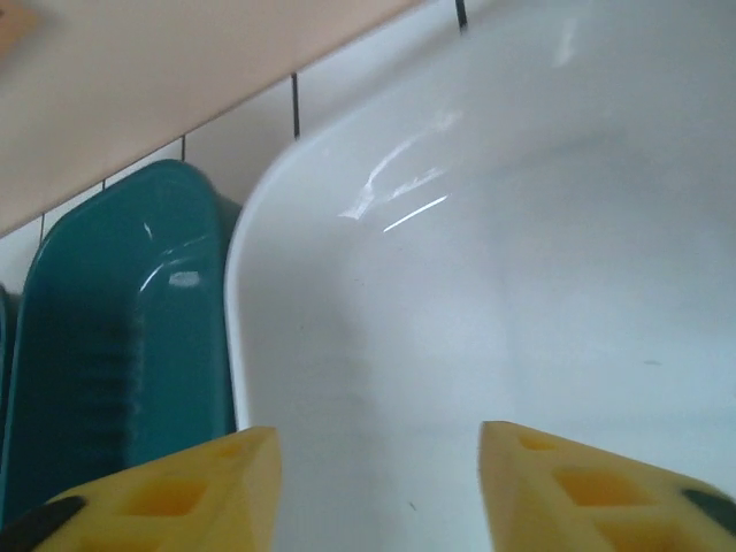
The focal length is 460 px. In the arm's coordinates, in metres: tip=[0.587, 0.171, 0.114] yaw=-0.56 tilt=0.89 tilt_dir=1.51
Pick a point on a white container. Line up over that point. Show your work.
White container: at (501, 244)
Spot straight below the gripper: (499, 433)
Error right in the image ≈ 0.009 m
Error up in the image ≈ 0.071 m
Image right, in the arm's axes = (cos(yaw), sin(yaw)) = (cos(-0.56), sin(-0.56)) = (0.847, -0.531)
Image up, in the arm's axes = (-sin(yaw), cos(yaw)) = (0.531, 0.847)
Move = error right · image right + error up · image up = 0.009 · (0.847, -0.531) + 0.071 · (0.531, 0.847) = (0.045, 0.055) m
Goal = tip + move = (0.587, 0.171) + (0.045, 0.055) = (0.632, 0.226) m
Distance to move = √(0.045² + 0.055²) = 0.071 m
Lined up already (within 0.02 m)? 0.071 ≥ 0.02, so no
